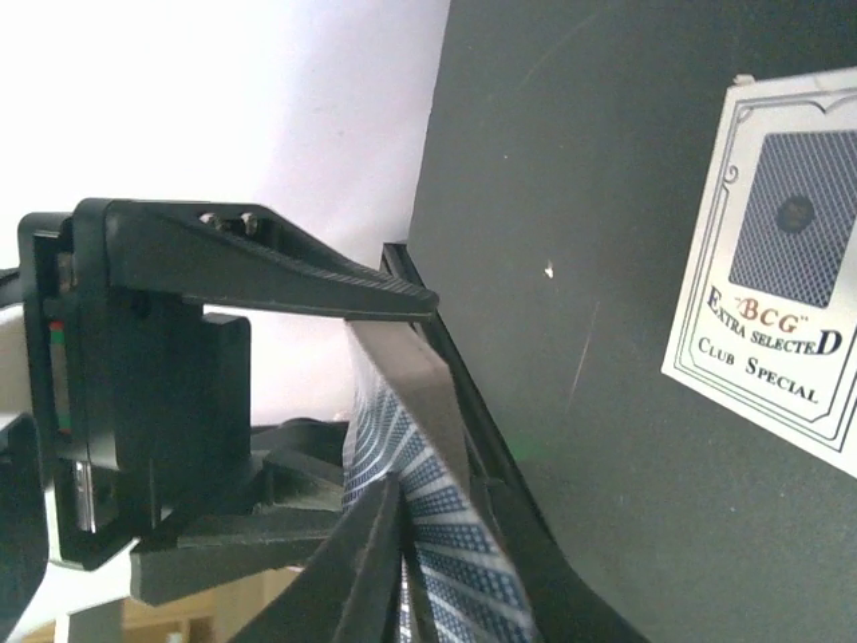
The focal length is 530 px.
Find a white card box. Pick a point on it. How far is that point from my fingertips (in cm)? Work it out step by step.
Where the fingertips would meet: pixel (438, 505), depth ≈ 9.6 cm
White card box: pixel (769, 310), depth ≈ 13.6 cm
Forward = object depth - fingertip depth = 13.6 - 9.6 = 4.0 cm
Right of the fingertips ≈ 8.8 cm
Down from the fingertips ≈ -3.7 cm
Distance = sqrt(forward^2 + right^2 + down^2) = sqrt(4.0^2 + 8.8^2 + (-3.7)^2) = 10.4 cm
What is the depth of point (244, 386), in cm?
18.6
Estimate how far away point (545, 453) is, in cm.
27.8
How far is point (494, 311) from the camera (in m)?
0.34
